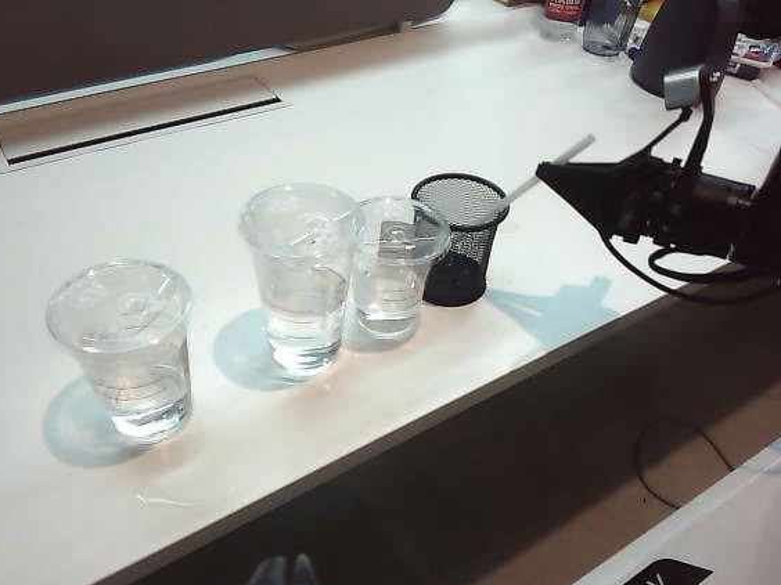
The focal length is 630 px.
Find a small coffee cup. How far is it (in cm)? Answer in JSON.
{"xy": [391, 268], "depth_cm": 51.7}
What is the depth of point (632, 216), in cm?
48.2
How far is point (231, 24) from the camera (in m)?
0.958
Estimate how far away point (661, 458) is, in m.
1.384
